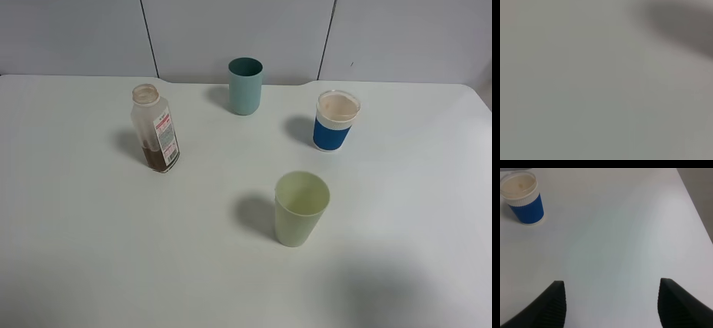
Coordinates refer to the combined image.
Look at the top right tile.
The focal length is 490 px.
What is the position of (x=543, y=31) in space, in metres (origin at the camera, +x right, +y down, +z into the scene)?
(-0.056, -0.043, 0.445)

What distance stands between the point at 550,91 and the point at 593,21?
92 millimetres

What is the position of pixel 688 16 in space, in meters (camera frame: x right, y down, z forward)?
(0.076, -0.058, 0.472)

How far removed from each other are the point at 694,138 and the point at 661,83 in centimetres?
5.8

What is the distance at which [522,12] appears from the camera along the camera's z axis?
45.9cm

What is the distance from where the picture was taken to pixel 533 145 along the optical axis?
0.365 metres

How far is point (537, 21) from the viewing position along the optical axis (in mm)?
453

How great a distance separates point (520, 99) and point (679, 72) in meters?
0.135

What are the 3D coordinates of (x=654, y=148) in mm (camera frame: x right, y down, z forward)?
(36, 51, 373)

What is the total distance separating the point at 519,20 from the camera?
1.484 ft

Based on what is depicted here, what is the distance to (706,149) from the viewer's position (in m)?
0.376

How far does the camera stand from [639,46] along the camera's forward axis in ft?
1.452

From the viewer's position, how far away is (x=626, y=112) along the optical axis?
15.46 inches

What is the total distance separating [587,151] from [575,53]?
101mm

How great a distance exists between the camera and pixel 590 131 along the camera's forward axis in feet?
1.240

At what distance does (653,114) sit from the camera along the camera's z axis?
39.4 cm

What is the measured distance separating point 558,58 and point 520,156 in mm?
103

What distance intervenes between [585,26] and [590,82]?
66 millimetres
